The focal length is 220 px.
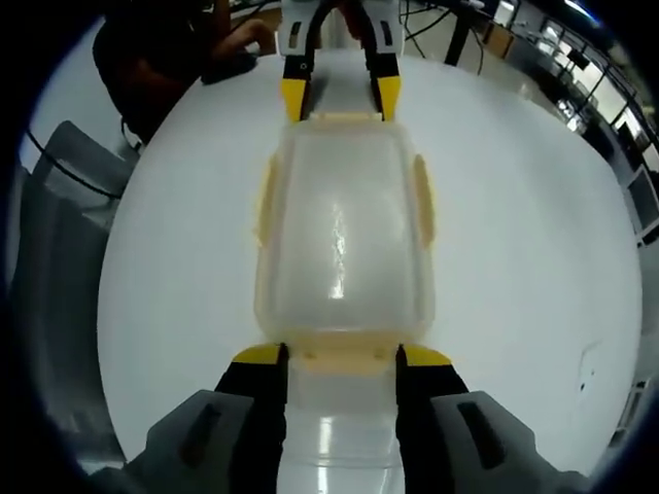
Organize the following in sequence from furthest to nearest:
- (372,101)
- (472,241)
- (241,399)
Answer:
1. (372,101)
2. (472,241)
3. (241,399)

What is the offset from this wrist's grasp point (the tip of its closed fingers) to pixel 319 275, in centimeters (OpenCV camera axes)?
(-2.2, -4.0, 0.6)

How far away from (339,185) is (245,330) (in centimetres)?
11.9

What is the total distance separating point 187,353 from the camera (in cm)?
11.9

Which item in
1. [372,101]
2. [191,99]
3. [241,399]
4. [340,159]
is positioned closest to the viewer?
[241,399]

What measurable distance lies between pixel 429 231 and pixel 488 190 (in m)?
0.08

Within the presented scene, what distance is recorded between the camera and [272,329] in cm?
12.5

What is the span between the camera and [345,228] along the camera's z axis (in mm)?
143

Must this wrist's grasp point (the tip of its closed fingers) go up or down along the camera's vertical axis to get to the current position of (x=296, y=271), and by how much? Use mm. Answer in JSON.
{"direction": "up", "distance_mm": 42}

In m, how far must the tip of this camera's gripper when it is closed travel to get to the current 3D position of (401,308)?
0.03

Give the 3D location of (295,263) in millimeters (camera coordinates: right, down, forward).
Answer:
(-27, 9, 137)

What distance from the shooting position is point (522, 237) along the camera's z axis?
14.0 centimetres

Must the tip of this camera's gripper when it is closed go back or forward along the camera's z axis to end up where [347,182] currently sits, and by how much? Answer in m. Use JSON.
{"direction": "forward", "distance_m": 0.027}

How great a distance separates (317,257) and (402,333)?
0.233 ft

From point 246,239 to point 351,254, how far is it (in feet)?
0.24

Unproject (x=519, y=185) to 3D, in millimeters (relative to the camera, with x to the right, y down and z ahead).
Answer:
(183, -65, 157)

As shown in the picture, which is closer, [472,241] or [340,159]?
[472,241]

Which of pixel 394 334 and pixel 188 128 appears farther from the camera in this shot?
pixel 188 128

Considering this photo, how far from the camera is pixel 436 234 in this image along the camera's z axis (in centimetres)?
14.2

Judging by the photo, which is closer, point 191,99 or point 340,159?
point 340,159

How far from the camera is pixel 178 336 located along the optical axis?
0.403ft

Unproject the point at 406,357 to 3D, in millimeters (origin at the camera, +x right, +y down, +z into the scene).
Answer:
(32, 50, 89)

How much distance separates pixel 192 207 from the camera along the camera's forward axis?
0.15 meters

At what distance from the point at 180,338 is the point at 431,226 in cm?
20.1

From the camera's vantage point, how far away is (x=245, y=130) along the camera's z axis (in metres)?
0.18

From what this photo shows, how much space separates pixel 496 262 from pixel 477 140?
13.2 centimetres

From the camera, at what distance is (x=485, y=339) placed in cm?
11.9
